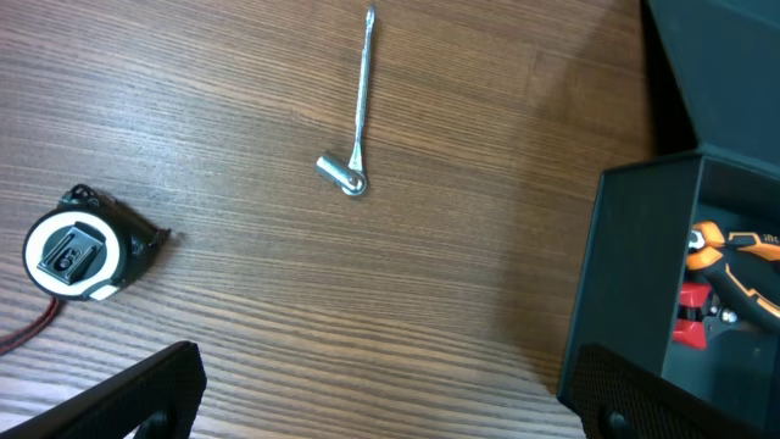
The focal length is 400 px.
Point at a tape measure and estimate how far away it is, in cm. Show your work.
Position in the image: (93, 244)
Opposite edges: (61, 298), (116, 202)
Apparent size = sqrt((116 - 61)^2 + (298 - 202)^2) = 111 px
True size: about 5.9 cm
Depth = focal length * true size / apparent size = 400 * 5.9 / 111 = 21.3 cm
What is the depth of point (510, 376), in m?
0.292
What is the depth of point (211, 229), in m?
0.256
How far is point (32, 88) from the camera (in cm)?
23.8
